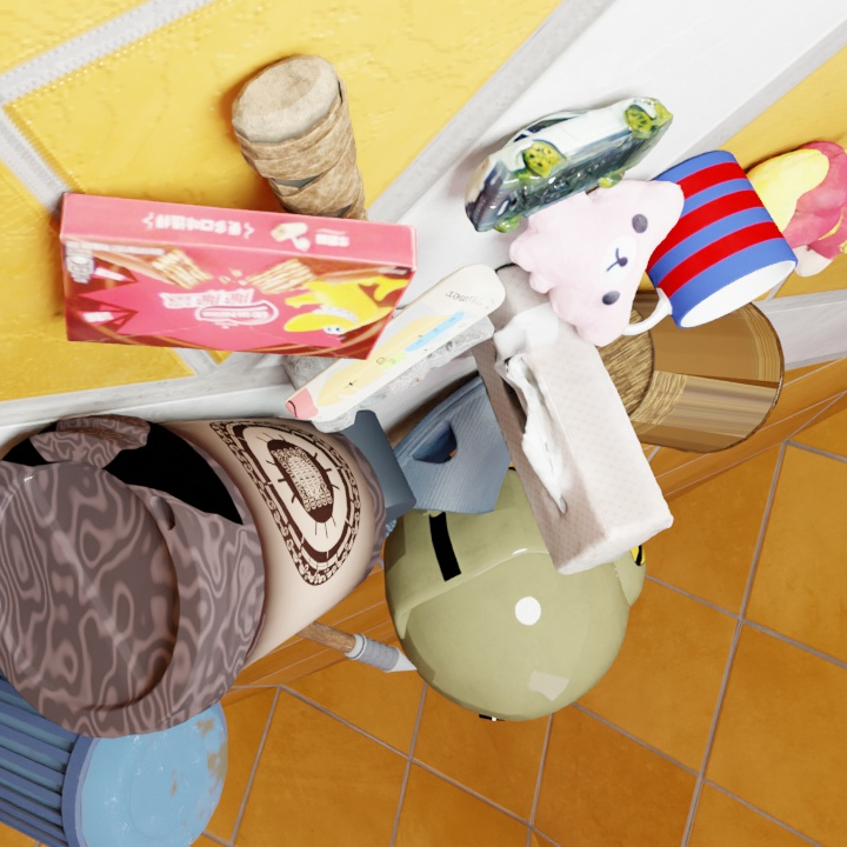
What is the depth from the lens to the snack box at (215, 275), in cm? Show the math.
Edges: (60, 266), (402, 297)
Actual size across the view ≈ 13.9 cm
Size in pixels = sqrt((402 - 60)^2 + (297 - 266)^2) = 343 px
Focal length ≈ 1080 px
Depth = focal length * actual size / size in pixels = 1080 * 13.9 / 343 = 43.8 cm
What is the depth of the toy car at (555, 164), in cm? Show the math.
Edges: (464, 208), (672, 114)
Actual size across the view ≈ 10.6 cm
Size in pixels = sqrt((672 - 464)^2 + (208 - 114)^2) = 228 px
Depth = focal length * actual size / size in pixels = 1080 * 10.6 / 228 = 50.2 cm
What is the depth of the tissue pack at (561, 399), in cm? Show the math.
Edges: (498, 270), (619, 556)
Actual size across the view ≈ 18.9 cm
Size in pixels = sqrt((619 - 498)^2 + (556 - 270)^2) = 311 px
Depth = focal length * actual size / size in pixels = 1080 * 18.9 / 311 = 65.6 cm
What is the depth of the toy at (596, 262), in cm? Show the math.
Edges: (510, 243), (661, 242)
Actual size across the view ≈ 8.3 cm
Size in pixels = sqrt((661 - 510)^2 + (243 - 242)^2) = 151 px
Depth = focal length * actual size / size in pixels = 1080 * 8.3 / 151 = 59.4 cm
